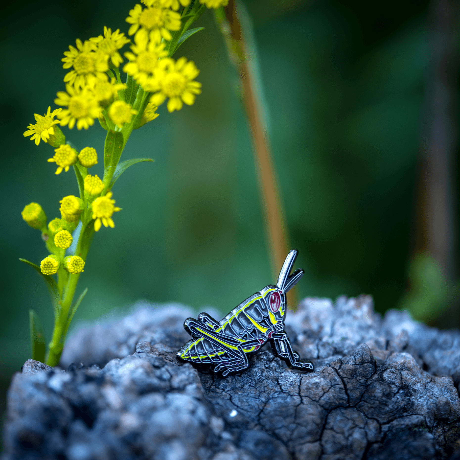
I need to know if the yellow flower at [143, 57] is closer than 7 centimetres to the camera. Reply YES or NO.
NO
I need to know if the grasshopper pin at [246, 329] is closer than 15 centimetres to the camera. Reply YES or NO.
YES
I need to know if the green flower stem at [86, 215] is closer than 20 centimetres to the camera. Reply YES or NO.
YES
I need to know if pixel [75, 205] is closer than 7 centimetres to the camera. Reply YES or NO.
NO
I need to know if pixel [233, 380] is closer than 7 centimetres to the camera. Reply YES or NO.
NO
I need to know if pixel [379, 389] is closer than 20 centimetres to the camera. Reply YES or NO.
YES
